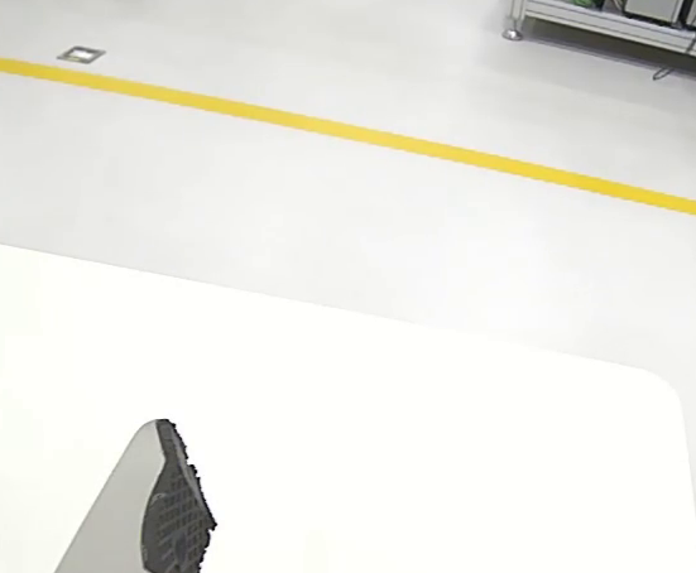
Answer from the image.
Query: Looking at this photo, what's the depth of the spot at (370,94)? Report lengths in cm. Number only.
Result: 223.0
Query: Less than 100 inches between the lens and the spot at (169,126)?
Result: Yes
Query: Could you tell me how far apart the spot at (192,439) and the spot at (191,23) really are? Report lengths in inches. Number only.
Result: 99.3
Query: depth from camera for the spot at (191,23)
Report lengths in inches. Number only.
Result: 103.3
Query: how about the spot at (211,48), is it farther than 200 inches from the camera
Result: No
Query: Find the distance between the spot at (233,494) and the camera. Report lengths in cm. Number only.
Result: 35.4
